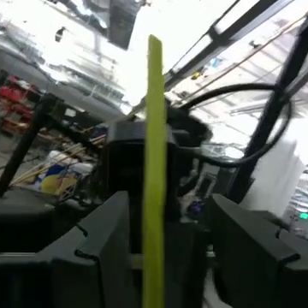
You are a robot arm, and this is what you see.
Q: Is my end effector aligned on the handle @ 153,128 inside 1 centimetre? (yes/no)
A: No
